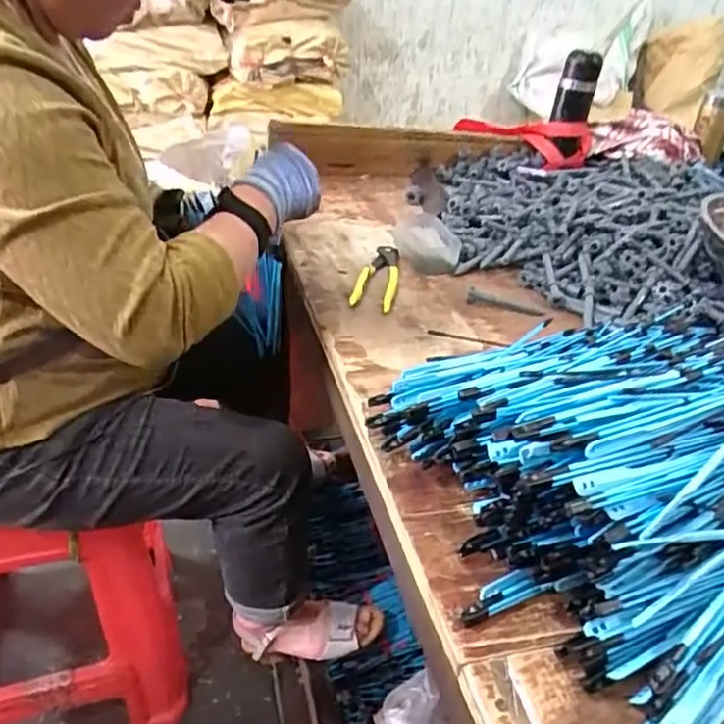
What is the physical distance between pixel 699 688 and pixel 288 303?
41.17 inches

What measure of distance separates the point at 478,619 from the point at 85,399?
511 millimetres

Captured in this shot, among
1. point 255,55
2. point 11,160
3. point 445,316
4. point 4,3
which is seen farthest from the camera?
point 255,55

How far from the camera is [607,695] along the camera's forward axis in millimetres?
365

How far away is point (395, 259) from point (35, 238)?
1.536 feet

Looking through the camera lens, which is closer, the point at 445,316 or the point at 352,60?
the point at 445,316

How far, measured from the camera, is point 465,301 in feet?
2.55

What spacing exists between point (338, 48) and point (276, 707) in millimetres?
2161

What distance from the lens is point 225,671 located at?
1159mm

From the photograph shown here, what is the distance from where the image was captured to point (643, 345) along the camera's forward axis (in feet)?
1.88

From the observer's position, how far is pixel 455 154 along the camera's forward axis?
1.19 m

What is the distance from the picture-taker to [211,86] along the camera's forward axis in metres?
2.23

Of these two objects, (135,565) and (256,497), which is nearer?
(256,497)

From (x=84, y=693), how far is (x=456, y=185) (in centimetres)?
102.5

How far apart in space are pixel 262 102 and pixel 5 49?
207.1 centimetres

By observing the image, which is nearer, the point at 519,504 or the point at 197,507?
the point at 519,504

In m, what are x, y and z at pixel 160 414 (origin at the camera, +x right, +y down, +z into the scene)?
(-0.235, 0.061, 0.737)

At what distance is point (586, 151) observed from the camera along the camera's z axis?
46.06 inches

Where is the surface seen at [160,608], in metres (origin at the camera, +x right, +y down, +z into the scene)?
(-0.346, 0.423, 1.083)

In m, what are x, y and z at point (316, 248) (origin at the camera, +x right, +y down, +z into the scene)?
(-0.062, -0.154, 0.856)

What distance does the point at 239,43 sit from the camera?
2391 millimetres

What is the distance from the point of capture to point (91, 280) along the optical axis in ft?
1.70

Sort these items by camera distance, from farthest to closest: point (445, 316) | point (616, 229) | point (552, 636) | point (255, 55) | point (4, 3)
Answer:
point (255, 55) > point (616, 229) > point (445, 316) > point (4, 3) > point (552, 636)
